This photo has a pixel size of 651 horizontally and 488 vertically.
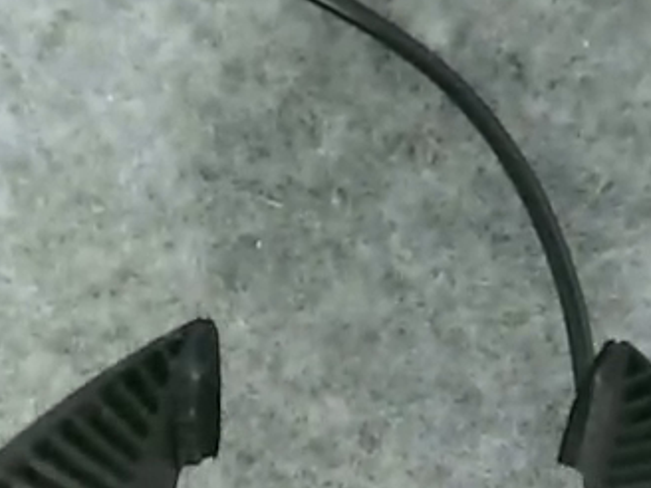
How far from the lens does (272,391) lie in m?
0.144

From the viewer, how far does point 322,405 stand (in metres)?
0.145

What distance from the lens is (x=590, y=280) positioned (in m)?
0.144

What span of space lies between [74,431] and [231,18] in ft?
0.211

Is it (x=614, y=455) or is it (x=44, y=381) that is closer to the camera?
(x=614, y=455)

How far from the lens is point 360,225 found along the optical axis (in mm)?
139

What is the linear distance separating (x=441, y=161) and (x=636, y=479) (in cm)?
5.6

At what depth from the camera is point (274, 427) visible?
14.6 centimetres

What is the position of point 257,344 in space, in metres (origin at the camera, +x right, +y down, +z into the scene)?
(-0.011, 0.016, 0.142)

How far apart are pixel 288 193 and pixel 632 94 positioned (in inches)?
2.15

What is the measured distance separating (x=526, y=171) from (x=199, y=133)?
51 mm

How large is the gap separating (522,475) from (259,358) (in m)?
0.048

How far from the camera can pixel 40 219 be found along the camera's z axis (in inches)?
5.36

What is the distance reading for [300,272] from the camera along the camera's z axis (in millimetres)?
140

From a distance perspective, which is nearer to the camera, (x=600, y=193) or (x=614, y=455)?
(x=614, y=455)

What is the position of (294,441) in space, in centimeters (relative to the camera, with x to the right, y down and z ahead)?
(-0.5, 3.2, 14.6)

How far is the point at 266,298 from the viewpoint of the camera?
141 millimetres

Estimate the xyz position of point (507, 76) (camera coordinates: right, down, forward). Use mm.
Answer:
(28, -26, 136)

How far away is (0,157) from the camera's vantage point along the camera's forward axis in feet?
0.439
